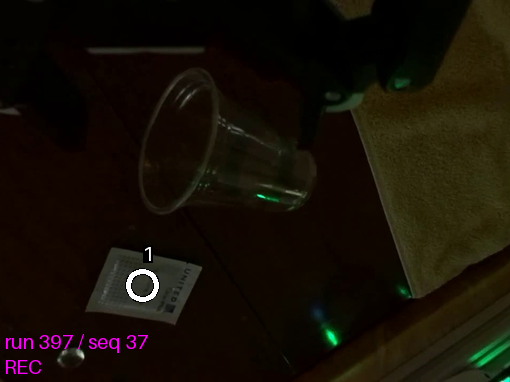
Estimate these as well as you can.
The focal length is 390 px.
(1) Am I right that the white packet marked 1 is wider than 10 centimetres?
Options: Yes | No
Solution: No
